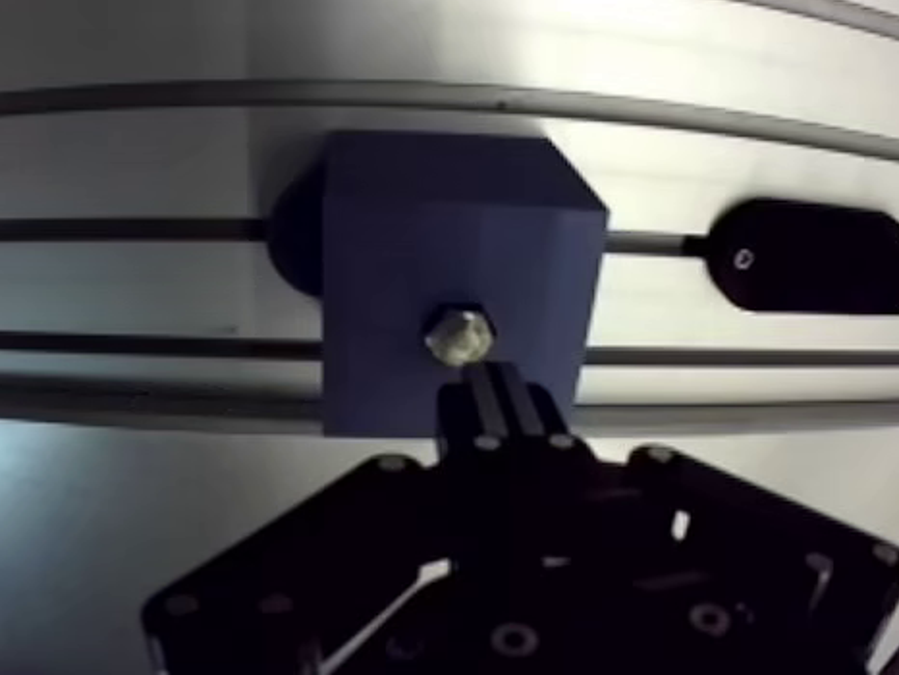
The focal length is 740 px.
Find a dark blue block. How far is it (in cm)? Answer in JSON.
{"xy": [463, 215], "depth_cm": 18.5}
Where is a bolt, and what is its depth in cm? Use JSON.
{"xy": [460, 334], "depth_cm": 19.5}
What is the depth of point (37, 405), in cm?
29.4
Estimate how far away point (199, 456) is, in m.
0.297
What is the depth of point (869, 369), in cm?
29.0
